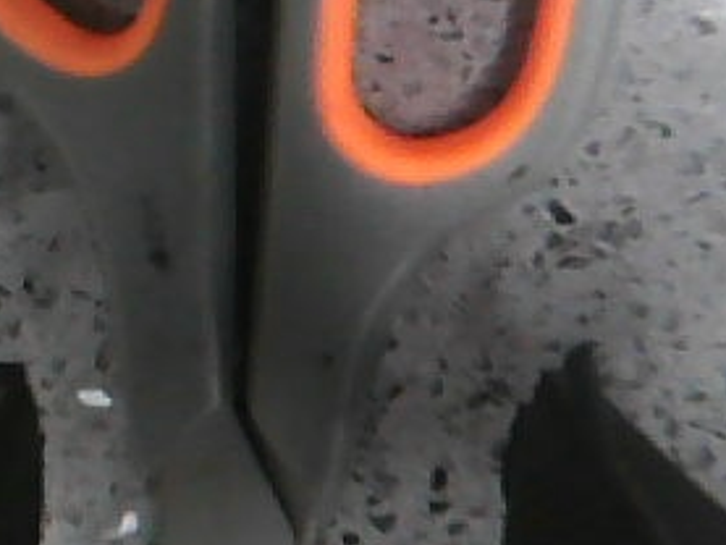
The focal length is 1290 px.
**Question:** Range to the spot at pixel [35, 415]?
**Answer:** about 11.5 cm

**Question:** Let me check the distance from the spot at pixel [714, 522] to the spot at pixel [114, 339].
**Answer:** about 7.0 cm

**Question:** distance from the spot at pixel [444, 399] to the spot at pixel [45, 106]?
**Answer:** about 5.5 cm

**Question:** Order the spot at pixel [226, 64] and the spot at pixel [714, 522] by distance to the camera: which is closest?
**Answer:** the spot at pixel [714, 522]

